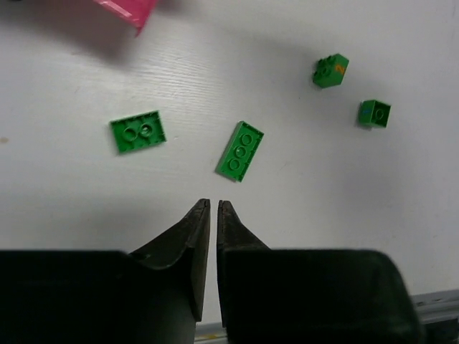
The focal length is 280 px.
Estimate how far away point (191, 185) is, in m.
0.320
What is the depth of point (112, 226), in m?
0.296
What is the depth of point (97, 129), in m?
0.279
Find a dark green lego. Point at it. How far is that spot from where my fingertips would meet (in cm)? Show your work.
Where the fingertips would meet: pixel (214, 206), depth ≈ 14.9 cm
Dark green lego: pixel (330, 69), depth ≈ 33.1 cm
Forward = object depth - fingertip depth = 33.1 - 14.9 = 18.2 cm
Right of the fingertips ≈ 13.2 cm
Down from the fingertips ≈ -14.1 cm
Distance = √(forward² + right² + down²) = √(18.2² + 13.2² + (-14.1)²) = 26.5 cm
